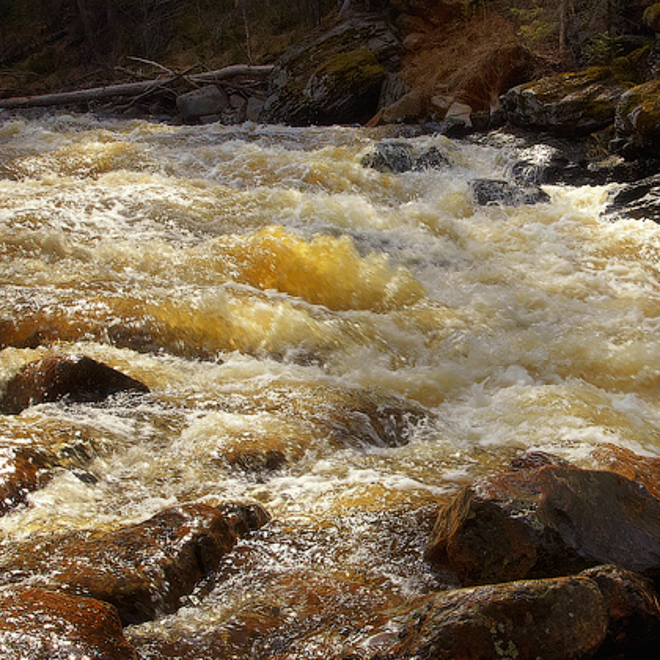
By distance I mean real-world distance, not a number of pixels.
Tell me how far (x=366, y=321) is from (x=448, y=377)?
127cm

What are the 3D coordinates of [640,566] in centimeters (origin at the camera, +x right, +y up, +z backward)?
(147, -113, -398)

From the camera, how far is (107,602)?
13.1 feet

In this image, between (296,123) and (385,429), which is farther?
(296,123)

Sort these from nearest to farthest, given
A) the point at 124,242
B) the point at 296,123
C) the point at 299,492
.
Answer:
the point at 299,492
the point at 124,242
the point at 296,123

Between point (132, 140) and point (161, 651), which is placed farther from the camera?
point (132, 140)

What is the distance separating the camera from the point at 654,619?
3557mm

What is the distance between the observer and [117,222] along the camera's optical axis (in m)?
10.4

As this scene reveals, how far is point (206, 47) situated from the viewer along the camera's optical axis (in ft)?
95.6

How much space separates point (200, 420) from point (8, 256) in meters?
4.10

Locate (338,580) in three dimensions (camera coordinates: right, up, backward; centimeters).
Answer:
(6, -121, -428)

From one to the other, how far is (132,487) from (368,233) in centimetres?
588

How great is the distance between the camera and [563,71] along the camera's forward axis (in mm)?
16580

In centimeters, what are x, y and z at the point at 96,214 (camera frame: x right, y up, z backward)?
(-261, 133, -1063)

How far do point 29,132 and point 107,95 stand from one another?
19.3ft

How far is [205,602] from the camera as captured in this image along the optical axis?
13.8ft

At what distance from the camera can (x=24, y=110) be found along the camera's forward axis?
22344 mm

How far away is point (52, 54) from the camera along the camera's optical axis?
104ft

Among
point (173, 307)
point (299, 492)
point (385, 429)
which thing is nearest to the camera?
point (299, 492)

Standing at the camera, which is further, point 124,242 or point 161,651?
point 124,242

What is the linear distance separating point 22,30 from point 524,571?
33894 mm

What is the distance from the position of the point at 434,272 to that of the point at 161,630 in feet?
20.7

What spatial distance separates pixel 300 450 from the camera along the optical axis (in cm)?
563
